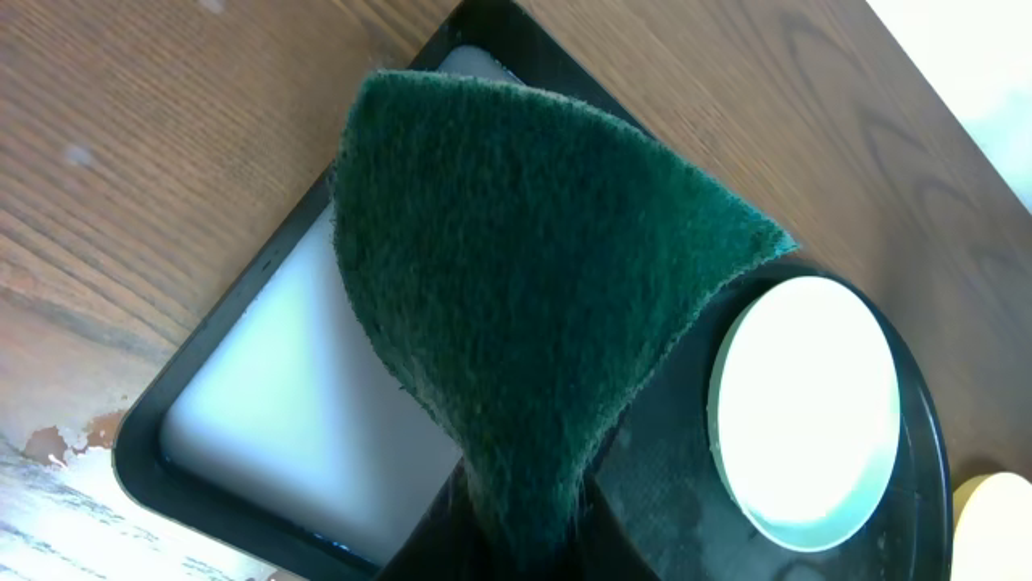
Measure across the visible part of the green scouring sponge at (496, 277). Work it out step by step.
Actual span ≈ 5.0 cm
Endpoints: (339, 154), (639, 389)
Apparent span = √((639 − 339)² + (389 − 154)²) = 381 px
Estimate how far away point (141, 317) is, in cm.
21.9
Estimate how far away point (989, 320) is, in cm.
51.2
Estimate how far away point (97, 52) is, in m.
0.22
